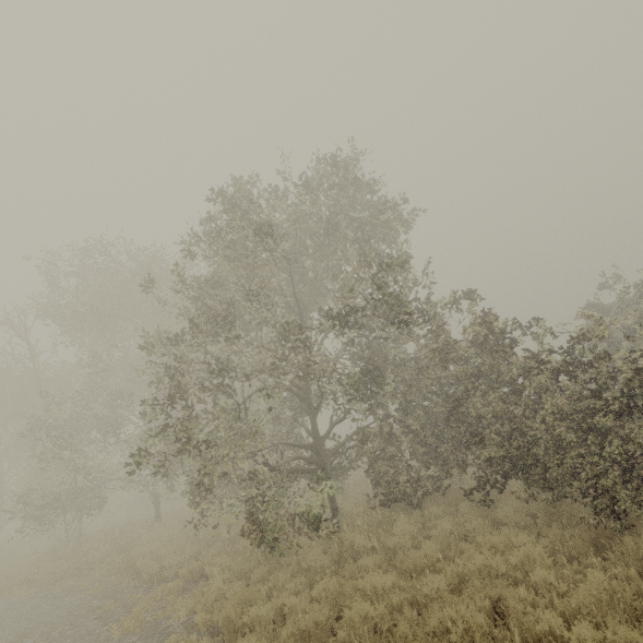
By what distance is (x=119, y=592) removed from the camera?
10775 mm

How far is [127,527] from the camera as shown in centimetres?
1840

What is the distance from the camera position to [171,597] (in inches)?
365

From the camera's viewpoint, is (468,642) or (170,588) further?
(170,588)

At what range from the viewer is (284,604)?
24.1 ft

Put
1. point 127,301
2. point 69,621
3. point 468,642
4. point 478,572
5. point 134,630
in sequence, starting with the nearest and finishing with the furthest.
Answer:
point 468,642
point 478,572
point 134,630
point 69,621
point 127,301

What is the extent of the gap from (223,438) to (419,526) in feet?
19.0

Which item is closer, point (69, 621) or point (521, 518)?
point (521, 518)

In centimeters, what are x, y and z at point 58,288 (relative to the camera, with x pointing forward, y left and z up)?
(2065, 1552, 195)

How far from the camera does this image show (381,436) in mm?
12005

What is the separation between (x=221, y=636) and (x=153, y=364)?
654 cm

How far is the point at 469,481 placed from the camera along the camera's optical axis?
13.1 m

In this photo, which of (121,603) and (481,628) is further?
(121,603)

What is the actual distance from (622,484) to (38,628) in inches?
576

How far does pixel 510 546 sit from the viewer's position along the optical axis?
7.58m

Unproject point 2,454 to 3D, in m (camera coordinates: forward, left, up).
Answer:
(20.62, 18.57, -7.74)

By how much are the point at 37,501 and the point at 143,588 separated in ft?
31.3

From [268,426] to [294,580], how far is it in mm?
6414

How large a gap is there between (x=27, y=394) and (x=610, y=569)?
2378 centimetres

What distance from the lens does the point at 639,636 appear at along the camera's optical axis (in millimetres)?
4047

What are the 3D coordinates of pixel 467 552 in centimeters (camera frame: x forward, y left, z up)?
(749, -310, -489)

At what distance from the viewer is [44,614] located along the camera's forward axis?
10.3 m

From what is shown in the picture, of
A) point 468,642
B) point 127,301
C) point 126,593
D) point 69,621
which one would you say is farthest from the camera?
point 127,301
